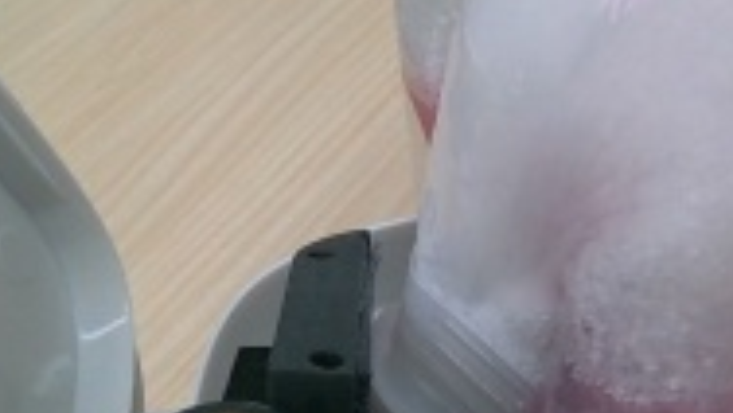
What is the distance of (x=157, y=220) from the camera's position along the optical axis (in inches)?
12.49

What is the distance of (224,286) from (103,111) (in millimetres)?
135

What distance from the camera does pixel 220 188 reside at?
1.048ft

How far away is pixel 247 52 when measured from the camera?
378 mm

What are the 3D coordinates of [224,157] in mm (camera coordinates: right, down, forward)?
(-54, -18, 331)

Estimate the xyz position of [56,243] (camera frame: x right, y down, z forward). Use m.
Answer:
(-0.041, 0.005, 0.114)

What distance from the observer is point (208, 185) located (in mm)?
323

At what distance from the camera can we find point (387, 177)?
29.8 centimetres

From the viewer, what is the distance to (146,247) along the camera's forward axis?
309 mm

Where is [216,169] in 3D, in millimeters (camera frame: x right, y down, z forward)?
(-57, -13, 329)

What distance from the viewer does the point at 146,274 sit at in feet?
0.980

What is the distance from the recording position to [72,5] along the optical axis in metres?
0.458

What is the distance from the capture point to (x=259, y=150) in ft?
1.078
